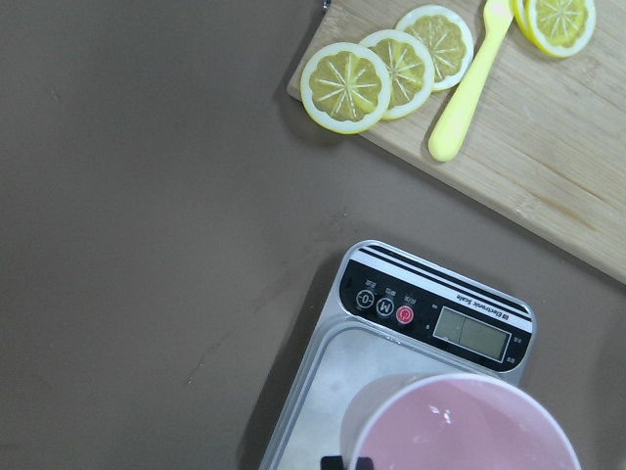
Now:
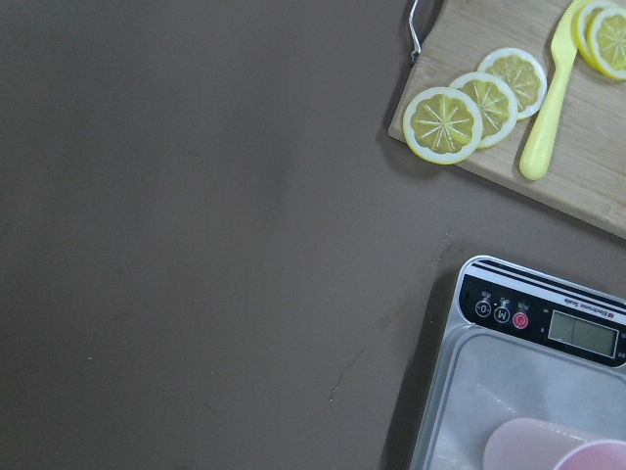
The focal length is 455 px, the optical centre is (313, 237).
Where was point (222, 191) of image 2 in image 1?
[81, 137]
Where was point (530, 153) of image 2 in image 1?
[442, 130]
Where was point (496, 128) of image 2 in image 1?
[407, 98]
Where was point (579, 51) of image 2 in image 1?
[515, 18]
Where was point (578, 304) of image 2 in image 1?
[471, 301]
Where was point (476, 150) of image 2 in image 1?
[381, 120]
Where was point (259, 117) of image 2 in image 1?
[135, 53]
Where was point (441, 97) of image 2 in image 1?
[348, 55]
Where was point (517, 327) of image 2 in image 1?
[400, 322]
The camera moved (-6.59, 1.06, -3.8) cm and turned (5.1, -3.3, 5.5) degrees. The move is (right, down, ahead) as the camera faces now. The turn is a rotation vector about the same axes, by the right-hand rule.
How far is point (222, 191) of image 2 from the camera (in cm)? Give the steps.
In image 1: (81, 137)
Lens distortion: small
Without the rotation = (81, 137) rotated by (-5.1, 3.3, -5.5) degrees = (110, 201)
Shift in x = 110 − 222 = -112 px
Pixels from centre = 110 − 313 = -203 px
Depth = (focal length × move right − pixels from centre × move ahead) / shift = (455 × (-6.59) − (-203) × (-3.8)) / (-112) = (-2998.45 − 771.4) / (-112) = -3769.85 / (-112) = 33.7 cm
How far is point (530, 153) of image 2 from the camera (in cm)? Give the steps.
In image 1: (442, 130)
Lens distortion: small
Without the rotation = (442, 130) rotated by (-5.1, 3.3, -5.5) degrees = (459, 157)
Shift in x = 459 − 530 = -71 px
Pixels from centre = 459 − 313 = 146 px
Depth = (focal length × move right − pixels from centre × move ahead) / shift = (455 × (-6.59) − 146 × (-3.8)) / (-71) = (-2998.45 − (-554.8)) / (-71) = -2443.65 / (-71) = 34.4 cm
